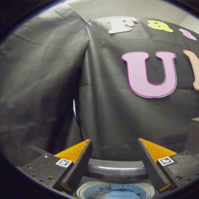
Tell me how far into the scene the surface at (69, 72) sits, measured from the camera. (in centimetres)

roughly 36.2 centimetres

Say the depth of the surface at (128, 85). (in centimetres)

roughly 35.2 centimetres

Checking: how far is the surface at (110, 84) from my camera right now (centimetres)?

roughly 37.3 centimetres

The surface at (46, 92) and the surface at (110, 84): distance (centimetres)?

roughly 25.8 centimetres

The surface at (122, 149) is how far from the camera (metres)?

roughly 0.322 metres

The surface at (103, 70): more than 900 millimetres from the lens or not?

no

